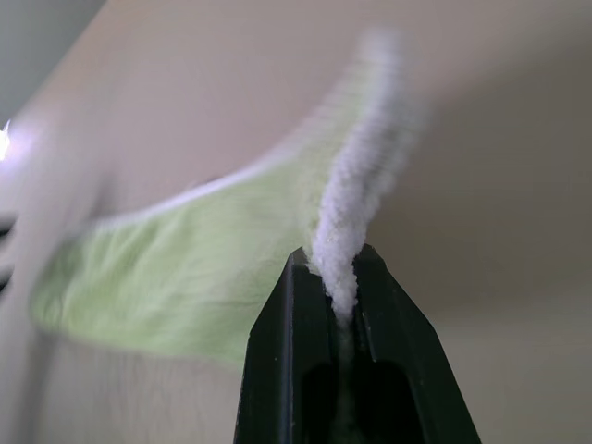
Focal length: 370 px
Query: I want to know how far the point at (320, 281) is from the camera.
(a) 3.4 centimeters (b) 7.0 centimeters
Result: (b)
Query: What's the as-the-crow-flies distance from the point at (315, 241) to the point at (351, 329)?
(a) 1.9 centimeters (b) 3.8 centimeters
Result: (a)
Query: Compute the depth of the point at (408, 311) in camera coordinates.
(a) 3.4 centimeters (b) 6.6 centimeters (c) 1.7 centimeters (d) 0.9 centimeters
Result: (b)
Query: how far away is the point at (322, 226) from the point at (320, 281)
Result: 1.2 centimeters
